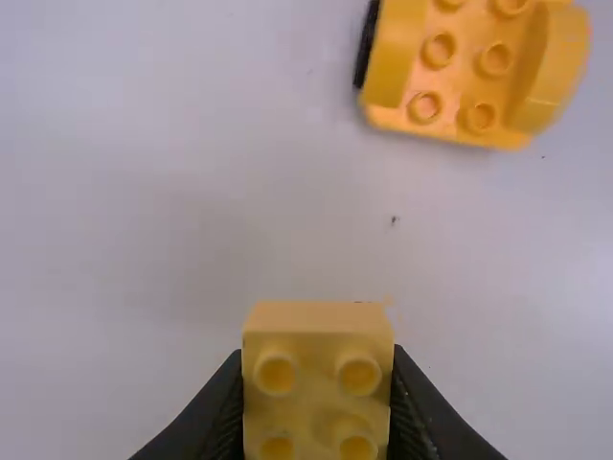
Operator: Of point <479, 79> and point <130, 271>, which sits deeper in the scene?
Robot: Point <130, 271>.
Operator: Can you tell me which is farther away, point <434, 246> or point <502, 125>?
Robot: Point <434, 246>.
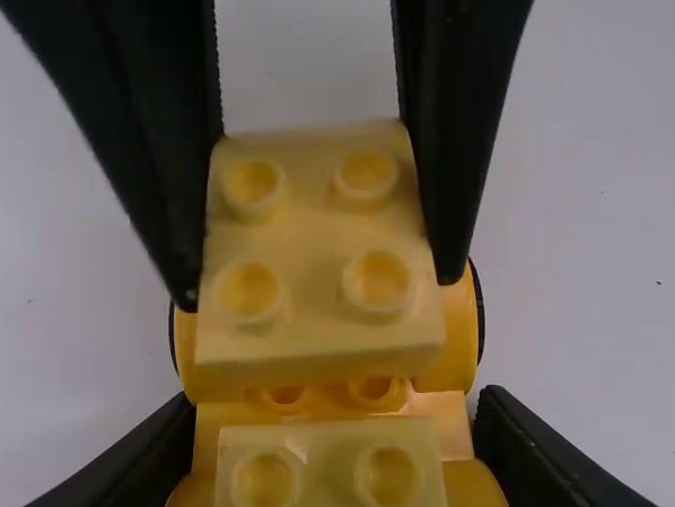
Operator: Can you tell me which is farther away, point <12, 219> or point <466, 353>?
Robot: Point <12, 219>.
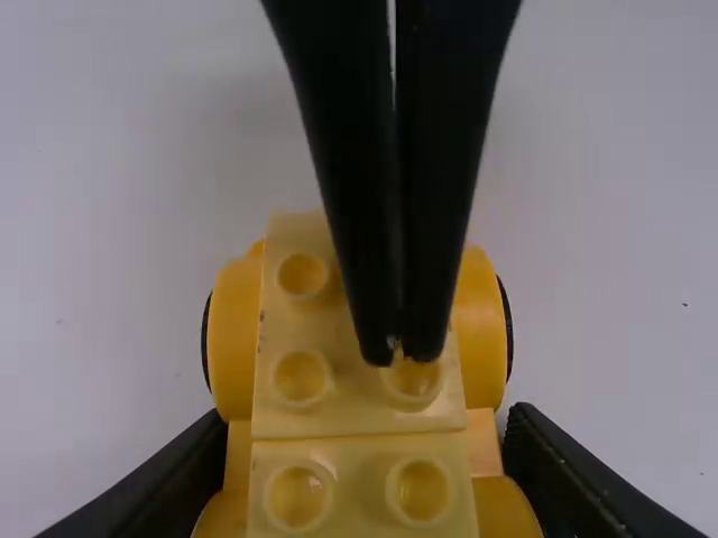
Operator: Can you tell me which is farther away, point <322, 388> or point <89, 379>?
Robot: Point <89, 379>.
